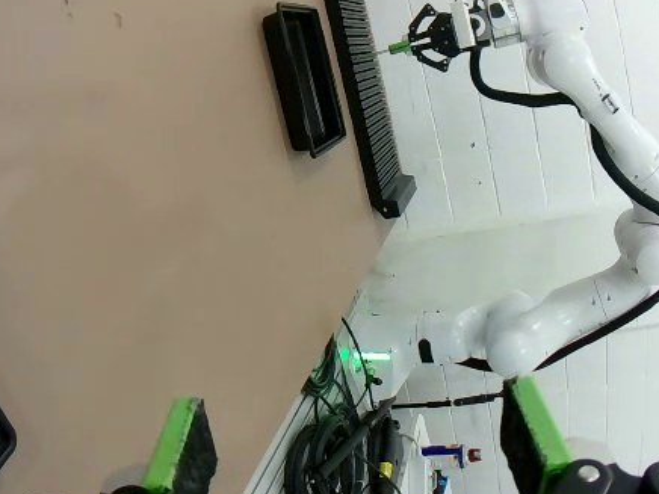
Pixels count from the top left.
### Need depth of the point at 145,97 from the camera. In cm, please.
About 39.8 centimeters.

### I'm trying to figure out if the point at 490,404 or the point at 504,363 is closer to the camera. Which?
The point at 504,363.

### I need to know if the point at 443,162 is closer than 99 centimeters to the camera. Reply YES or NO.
NO.

